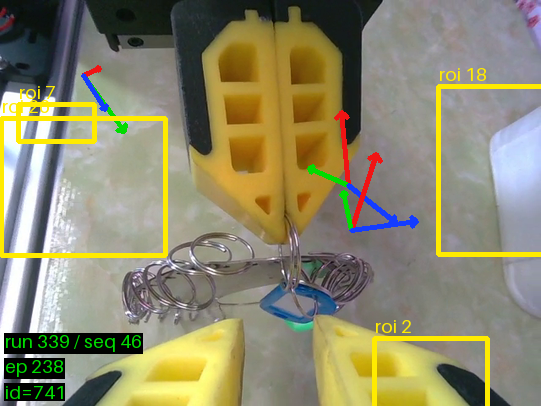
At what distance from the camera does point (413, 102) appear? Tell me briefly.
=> Around 0.435 meters.
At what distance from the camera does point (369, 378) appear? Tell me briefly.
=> Depth: 0.060 meters.
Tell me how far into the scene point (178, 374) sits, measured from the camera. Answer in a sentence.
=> I'd say 0.072 meters.
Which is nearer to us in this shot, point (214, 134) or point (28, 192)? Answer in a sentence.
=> It's point (214, 134).
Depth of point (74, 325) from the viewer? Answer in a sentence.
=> It's roughly 0.241 meters from the lens.
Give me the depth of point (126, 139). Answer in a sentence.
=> It's 0.303 meters away.
